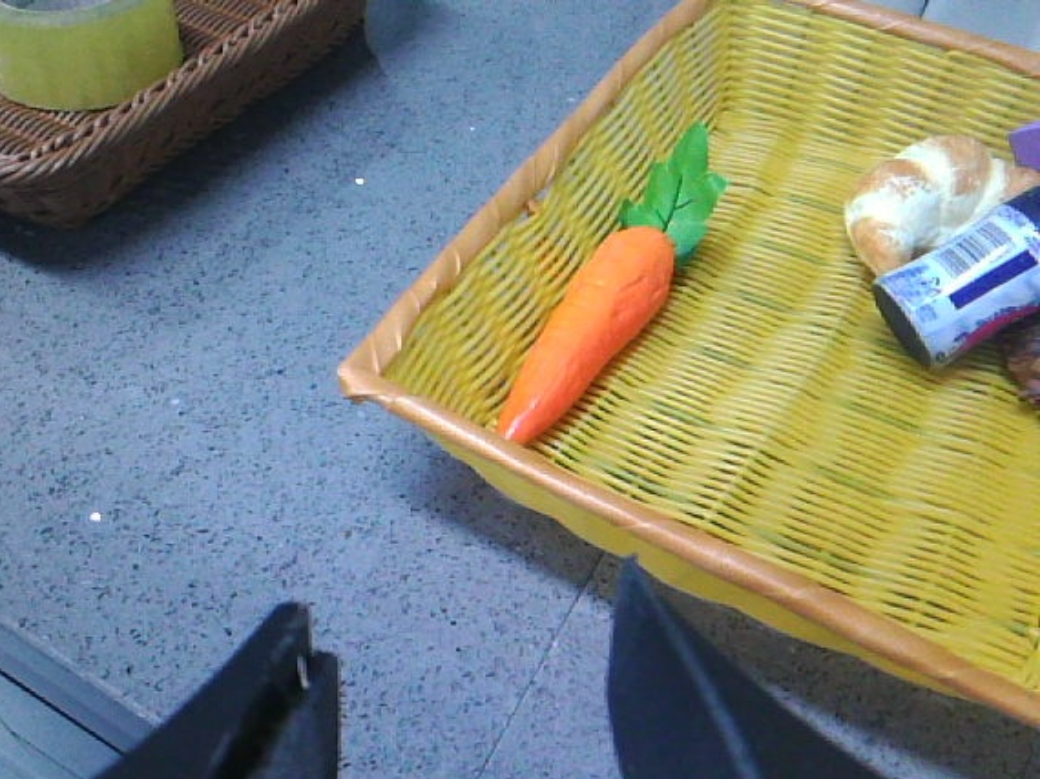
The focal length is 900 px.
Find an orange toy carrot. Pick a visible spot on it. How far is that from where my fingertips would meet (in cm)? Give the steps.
Where the fingertips would meet: pixel (473, 663), depth ≈ 11.7 cm
Orange toy carrot: pixel (615, 292), depth ≈ 38.4 cm
Ahead = object depth − fingertip depth = 38.4 − 11.7 = 26.7 cm
Right of the fingertips ≈ 6.8 cm
Down from the fingertips ≈ -8.5 cm
Total distance = √(ahead² + right² + down²) = √(26.7² + 6.8² + (-8.5)²) = 28.8 cm
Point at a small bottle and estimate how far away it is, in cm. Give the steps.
Position in the image: (944, 301)
Edge pixels: (952, 237), (1003, 325)
Span in the image = √((1003 − 952)² + (325 − 237)²) = 102 px
Physical span ≈ 4.3 cm
Distance from the camera = focal length × physical span / span in the image = 900 × 4.3 / 102 = 37.9 cm
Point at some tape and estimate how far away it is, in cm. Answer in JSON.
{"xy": [52, 53], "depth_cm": 47.5}
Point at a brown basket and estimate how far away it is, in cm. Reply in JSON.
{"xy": [52, 168], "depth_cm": 39.1}
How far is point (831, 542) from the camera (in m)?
0.34
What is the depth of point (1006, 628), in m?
0.33
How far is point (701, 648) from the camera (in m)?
0.10
